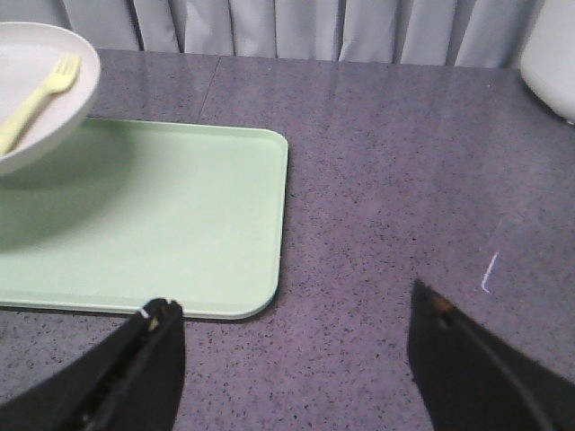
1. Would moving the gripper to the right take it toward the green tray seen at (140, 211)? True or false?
False
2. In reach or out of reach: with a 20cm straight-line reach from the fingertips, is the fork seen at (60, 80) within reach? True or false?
False
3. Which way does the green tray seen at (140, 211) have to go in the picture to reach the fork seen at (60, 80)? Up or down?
Up
